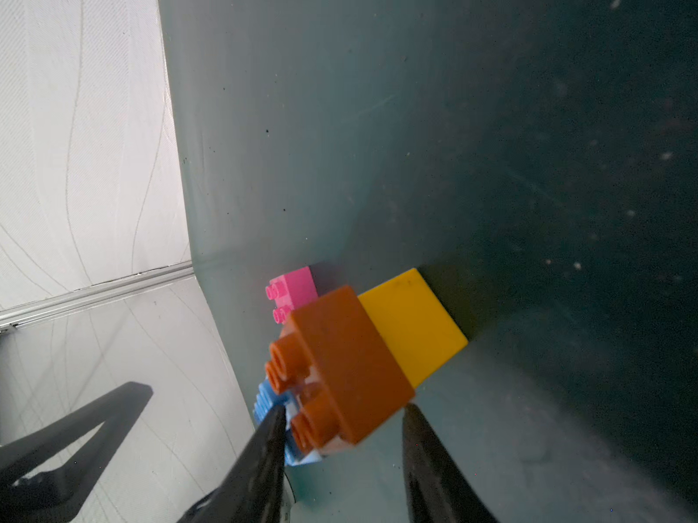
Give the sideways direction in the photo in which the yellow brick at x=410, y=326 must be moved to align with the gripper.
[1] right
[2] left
2
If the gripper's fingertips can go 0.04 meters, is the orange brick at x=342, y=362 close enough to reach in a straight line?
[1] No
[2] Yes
2
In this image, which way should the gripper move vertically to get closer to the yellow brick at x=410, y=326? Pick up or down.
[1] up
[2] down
1
